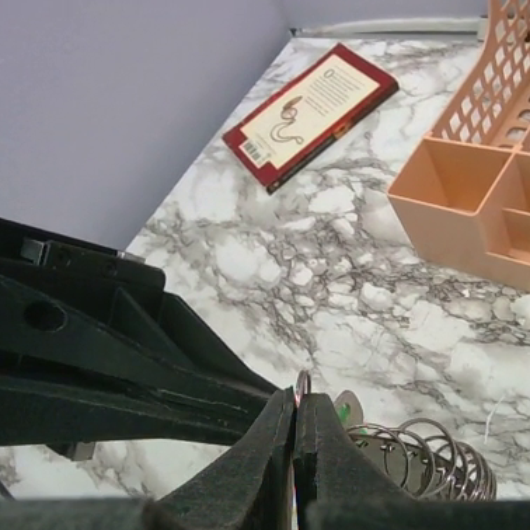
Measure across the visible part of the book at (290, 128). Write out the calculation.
Actual size ≈ 19.5 cm
Edge pixels: (245, 165), (370, 64)
Size in pixels = √((370 − 245)² + (165 − 64)²) = 161 px
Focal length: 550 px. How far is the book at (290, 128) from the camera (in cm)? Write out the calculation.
Distance from the camera = focal length × actual size / size in pixels = 550 × 19.5 / 161 = 66.6 cm
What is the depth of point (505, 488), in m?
0.38
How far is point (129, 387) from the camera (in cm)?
15.5
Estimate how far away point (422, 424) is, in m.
0.43
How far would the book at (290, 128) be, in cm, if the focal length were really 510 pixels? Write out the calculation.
Distance from the camera = focal length × actual size / size in pixels = 510 × 19.5 / 161 = 61.8 cm
